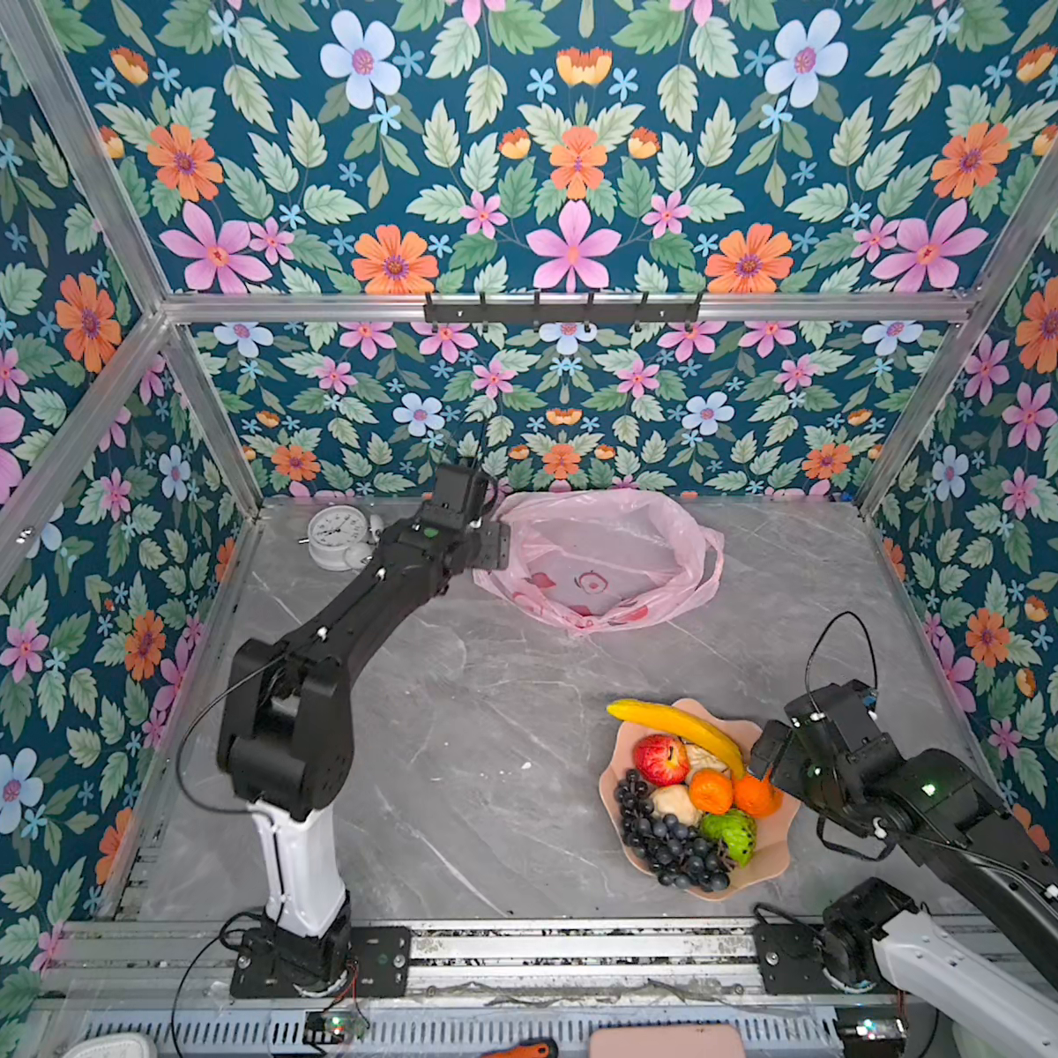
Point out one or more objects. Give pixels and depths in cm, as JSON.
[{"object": "fake purple grapes", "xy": [678, 853], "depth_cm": 74.9}, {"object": "fake green apple", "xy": [738, 830], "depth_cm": 77.3}, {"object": "fake beige garlic bulb", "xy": [674, 798], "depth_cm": 81.7}, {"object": "fake red apple", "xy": [664, 758], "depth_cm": 84.1}, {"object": "black hook rail", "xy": [481, 312], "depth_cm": 93.7}, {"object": "aluminium mounting rail", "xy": [456, 962], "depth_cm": 76.8}]
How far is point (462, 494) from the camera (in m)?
0.72
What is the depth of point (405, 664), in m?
1.01
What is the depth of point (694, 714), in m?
0.90
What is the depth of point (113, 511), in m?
0.88
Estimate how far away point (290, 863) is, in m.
0.58
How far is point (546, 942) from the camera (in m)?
0.78
